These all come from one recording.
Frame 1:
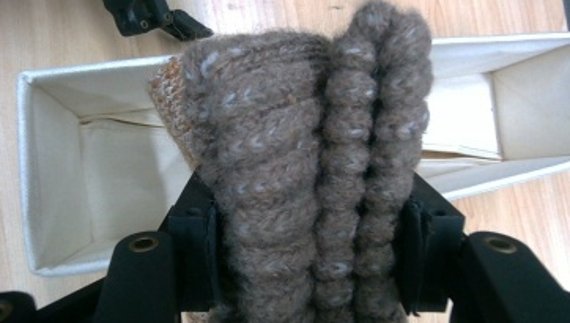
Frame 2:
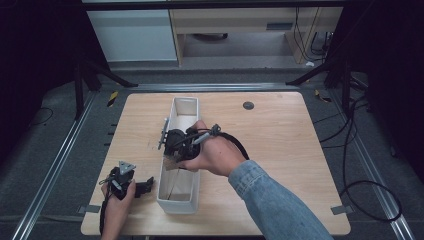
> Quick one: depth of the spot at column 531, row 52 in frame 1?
About 29.7 cm.
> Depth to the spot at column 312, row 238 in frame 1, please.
About 7.9 cm.
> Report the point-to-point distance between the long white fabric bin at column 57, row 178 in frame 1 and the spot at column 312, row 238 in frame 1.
About 17.3 cm.
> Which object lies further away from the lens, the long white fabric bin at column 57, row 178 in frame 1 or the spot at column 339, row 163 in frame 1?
The long white fabric bin at column 57, row 178 in frame 1.
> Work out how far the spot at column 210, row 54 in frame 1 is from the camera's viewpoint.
About 7.4 cm.
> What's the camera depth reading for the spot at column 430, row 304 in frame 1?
About 7.7 cm.
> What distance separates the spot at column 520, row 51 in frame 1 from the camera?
About 28.1 cm.
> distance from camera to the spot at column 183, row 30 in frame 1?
About 24.2 cm.
